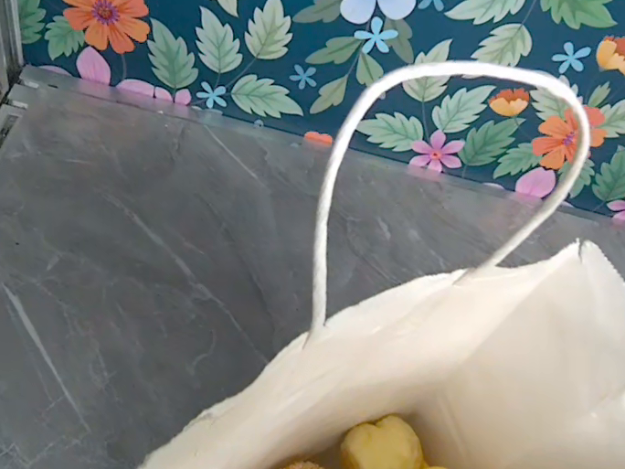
(1) Which is the far one, pixel (542, 153) or pixel (15, 216)?
Solution: pixel (542, 153)
(2) Say how much deeper pixel (118, 83) sits than pixel (39, 349). In centimetres, please. Just the number.
Solution: 18.4
(3) Let me know the depth of pixel (2, 132). In centimetres, please. Just the number.
Solution: 58.0
